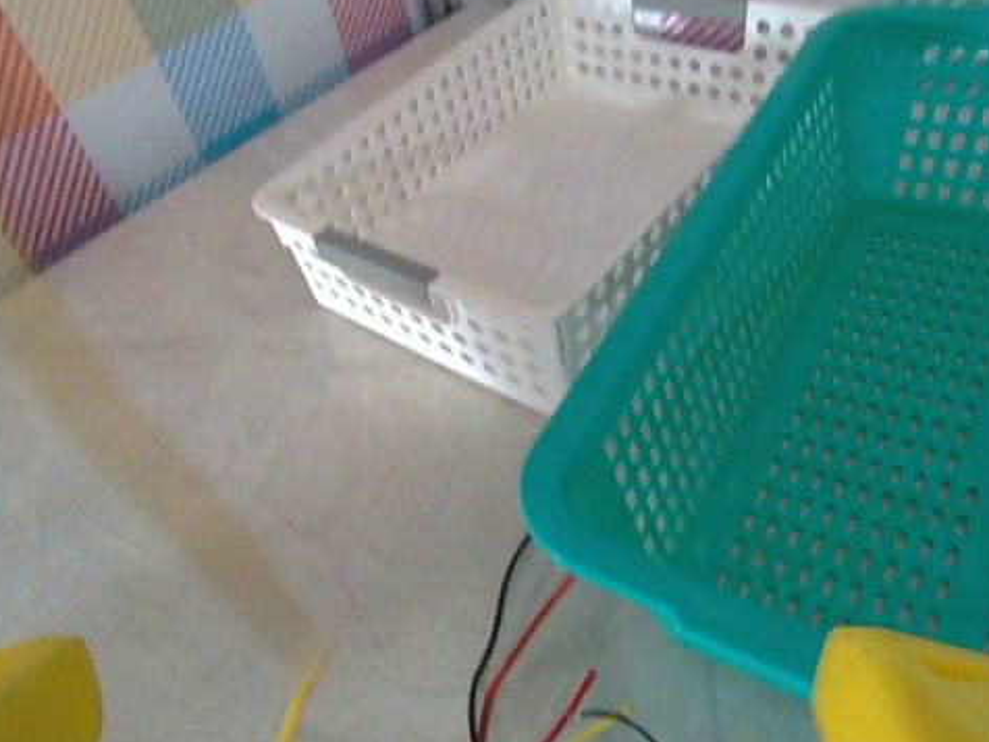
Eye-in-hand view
Prompt: Which half of the picture would contain the part of the teal basket at x=840, y=412, left or right, after a flip that keeps the top and bottom edges where they are?
Response: left

Prompt: To drag the teal basket at x=840, y=412 away from the centre of the photo, which way should it be pulled, right or left?
Response: right

